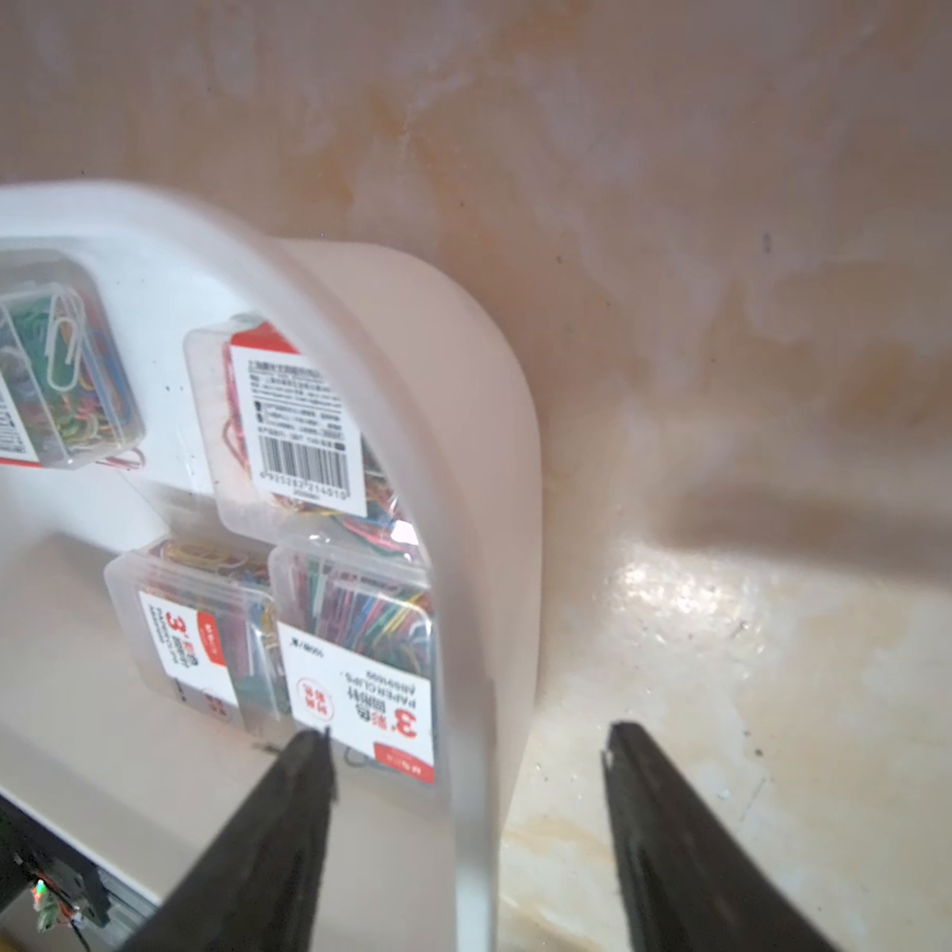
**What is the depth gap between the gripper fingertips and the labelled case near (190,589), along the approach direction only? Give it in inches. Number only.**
2.6

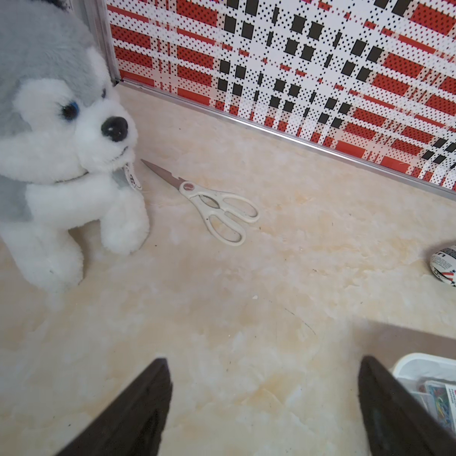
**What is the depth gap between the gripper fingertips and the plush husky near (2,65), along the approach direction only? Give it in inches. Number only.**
4.0

